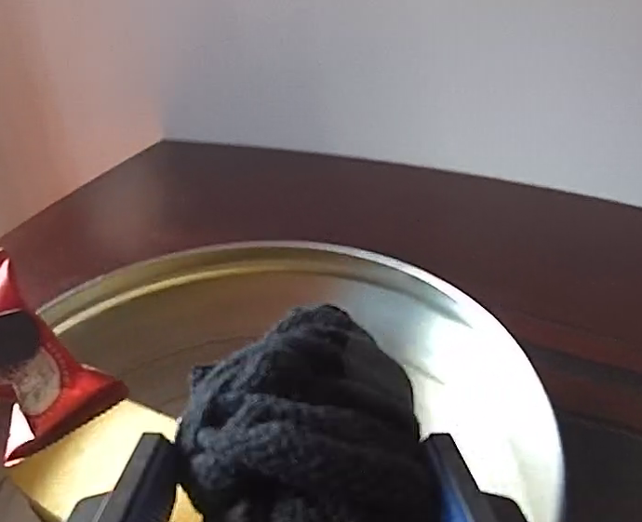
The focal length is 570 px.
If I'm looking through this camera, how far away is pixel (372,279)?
276 millimetres
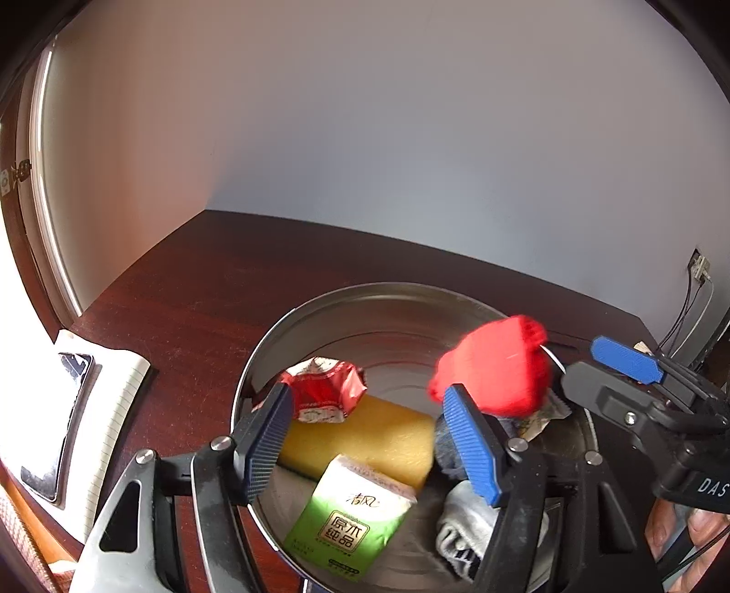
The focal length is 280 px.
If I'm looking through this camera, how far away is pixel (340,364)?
157 millimetres
